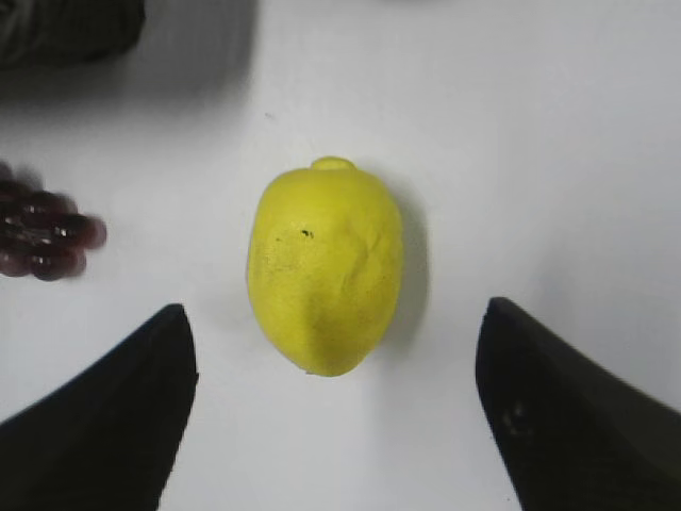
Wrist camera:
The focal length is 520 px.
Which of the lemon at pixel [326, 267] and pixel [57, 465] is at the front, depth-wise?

Pixel [57, 465], by the look of it.

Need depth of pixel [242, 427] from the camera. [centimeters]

22 cm, roughly.

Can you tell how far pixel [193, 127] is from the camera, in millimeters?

220 mm, roughly.

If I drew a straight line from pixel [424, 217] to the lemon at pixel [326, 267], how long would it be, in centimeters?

About 5 cm apart.

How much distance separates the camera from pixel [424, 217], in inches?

Estimated at 8 in.

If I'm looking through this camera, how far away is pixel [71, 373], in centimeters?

About 24 cm.

